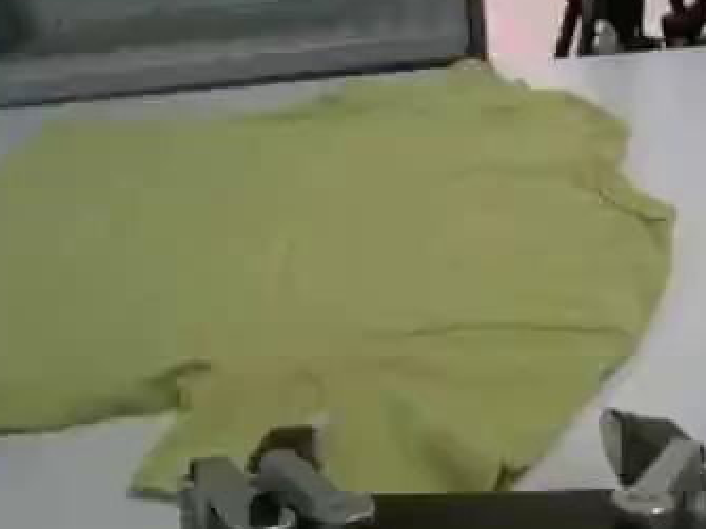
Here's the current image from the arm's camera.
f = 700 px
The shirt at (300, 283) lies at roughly 38.3 centimetres from the camera.
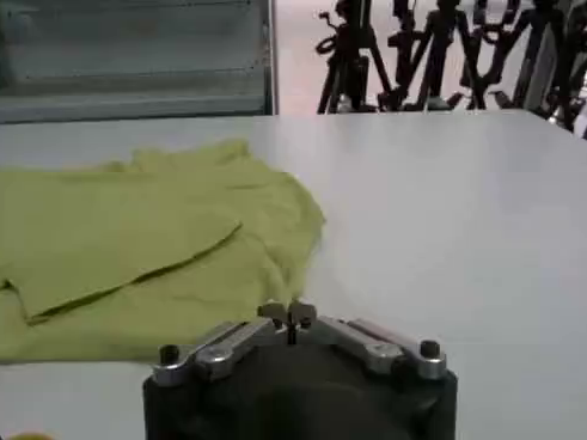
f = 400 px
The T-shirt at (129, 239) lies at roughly 33.5 centimetres from the camera.
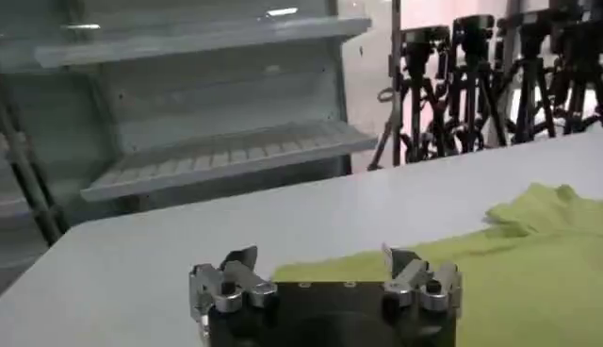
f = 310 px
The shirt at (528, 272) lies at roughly 30.7 centimetres from the camera.
